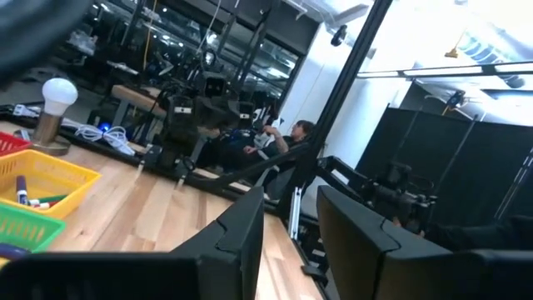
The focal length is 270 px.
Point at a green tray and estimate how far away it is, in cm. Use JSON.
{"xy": [30, 229], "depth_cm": 29.6}
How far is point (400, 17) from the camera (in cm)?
307.4
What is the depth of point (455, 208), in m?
2.001
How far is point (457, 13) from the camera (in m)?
2.635
